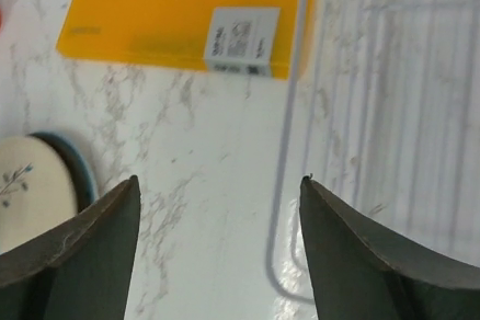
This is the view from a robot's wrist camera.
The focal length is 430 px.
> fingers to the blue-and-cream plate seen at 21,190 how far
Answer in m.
The blue-and-cream plate seen at 21,190 is 0.426 metres away.
